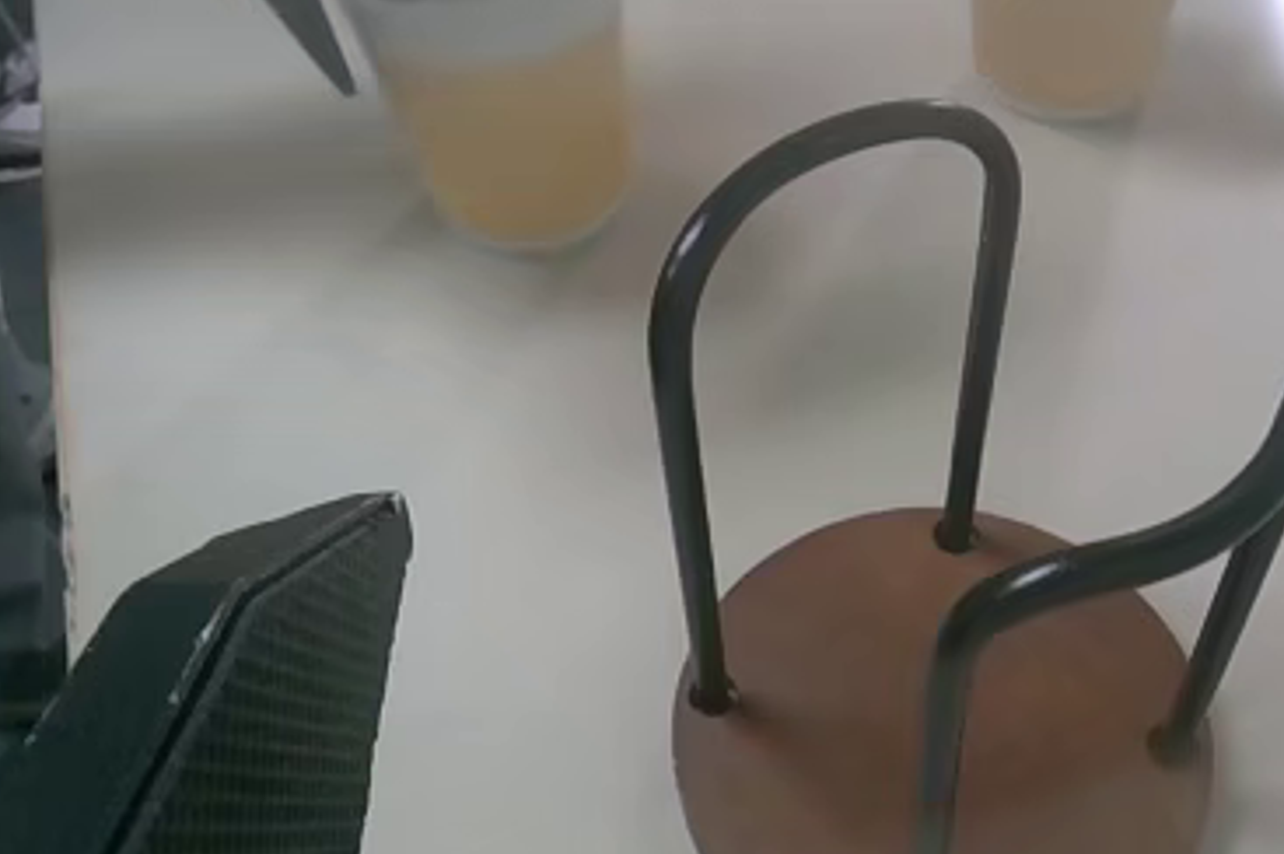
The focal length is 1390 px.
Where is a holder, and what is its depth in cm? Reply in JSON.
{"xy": [820, 768], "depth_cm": 26.5}
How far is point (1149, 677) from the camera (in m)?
0.271
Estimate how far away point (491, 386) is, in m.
0.348
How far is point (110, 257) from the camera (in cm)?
38.5
